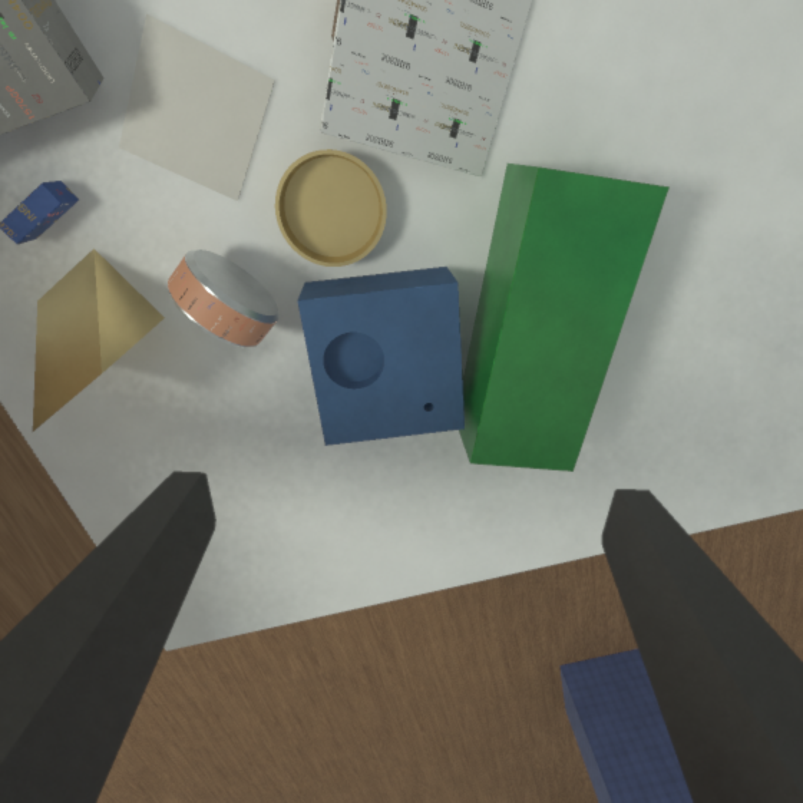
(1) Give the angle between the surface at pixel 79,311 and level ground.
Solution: About 59°.
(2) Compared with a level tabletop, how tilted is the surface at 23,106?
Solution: About 23°.
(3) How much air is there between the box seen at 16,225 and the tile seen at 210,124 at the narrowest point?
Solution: About 0.05 meters.
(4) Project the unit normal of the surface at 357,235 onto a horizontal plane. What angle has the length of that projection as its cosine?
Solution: About 90°.
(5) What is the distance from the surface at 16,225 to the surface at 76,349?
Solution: About 0.11 meters.
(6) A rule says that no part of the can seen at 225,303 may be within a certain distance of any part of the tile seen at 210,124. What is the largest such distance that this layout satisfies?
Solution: About 0.05 meters.
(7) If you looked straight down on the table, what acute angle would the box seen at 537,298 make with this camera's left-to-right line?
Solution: About 82°.
